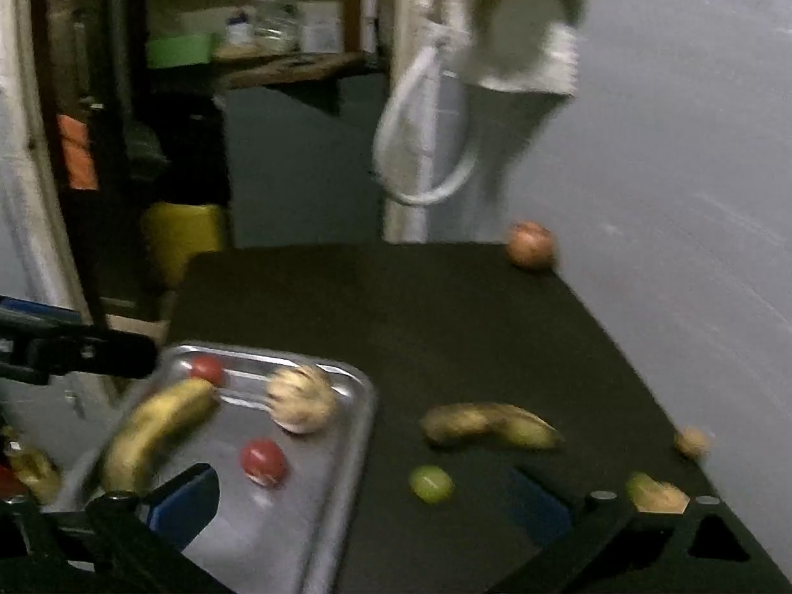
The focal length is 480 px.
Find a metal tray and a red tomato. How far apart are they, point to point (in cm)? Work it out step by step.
Metal tray: pixel (269, 544), depth ≈ 29.6 cm
Red tomato: pixel (262, 457), depth ≈ 32.0 cm
Gap in the image plane ≈ 5.5 cm
Depth gap = 32.0 - 29.6 = 2.4 cm
Distance = √(gap in the image plane² + depth gap²) = √(5.5² + 2.4²) = 6.0 cm
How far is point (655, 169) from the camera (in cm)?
37.9
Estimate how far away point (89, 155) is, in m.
1.32
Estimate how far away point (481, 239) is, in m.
0.85
